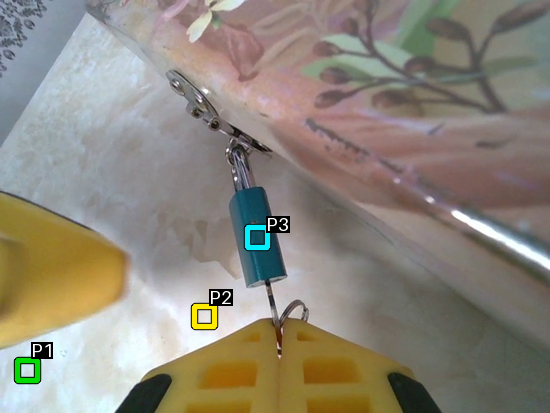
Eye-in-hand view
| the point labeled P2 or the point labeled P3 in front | point labeled P3 |
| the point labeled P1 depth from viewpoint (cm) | 22 |
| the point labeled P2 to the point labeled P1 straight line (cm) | 16 |
